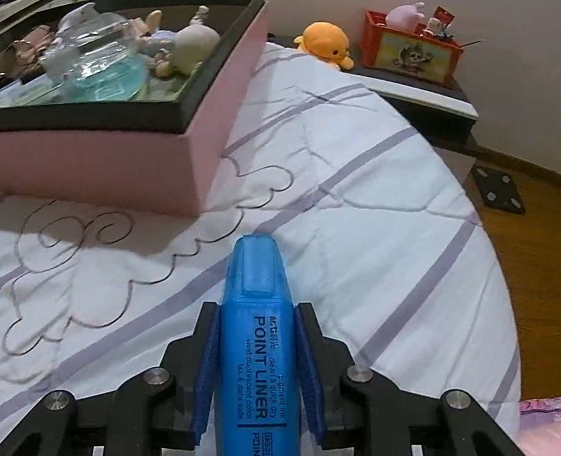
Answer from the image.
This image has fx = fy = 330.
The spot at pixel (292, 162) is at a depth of 17.4 cm.
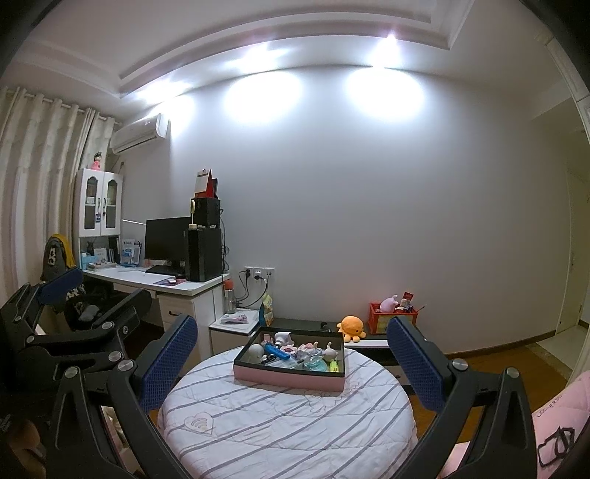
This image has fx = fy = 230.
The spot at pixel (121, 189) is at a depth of 197.1 cm.
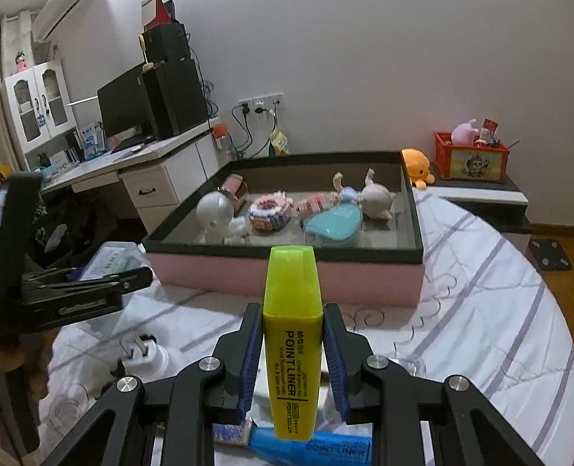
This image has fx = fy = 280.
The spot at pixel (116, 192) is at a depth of 203.1 cm.
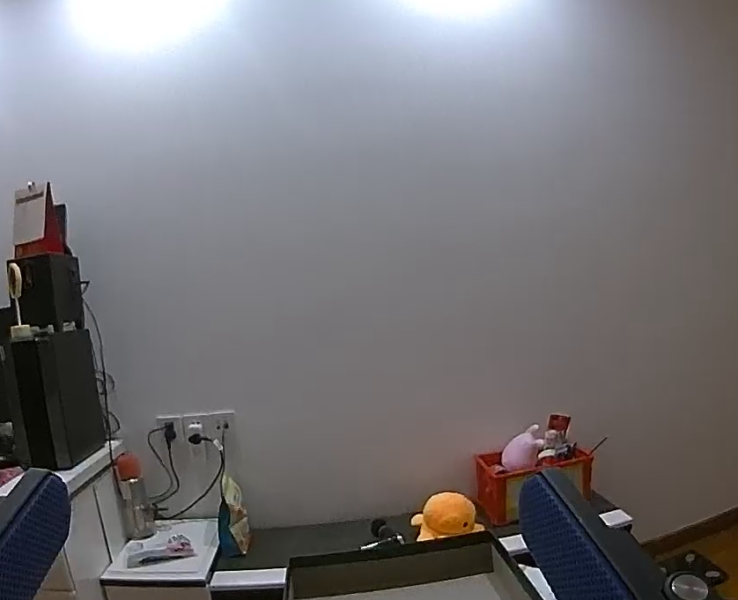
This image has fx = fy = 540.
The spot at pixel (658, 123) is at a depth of 174.9 cm.
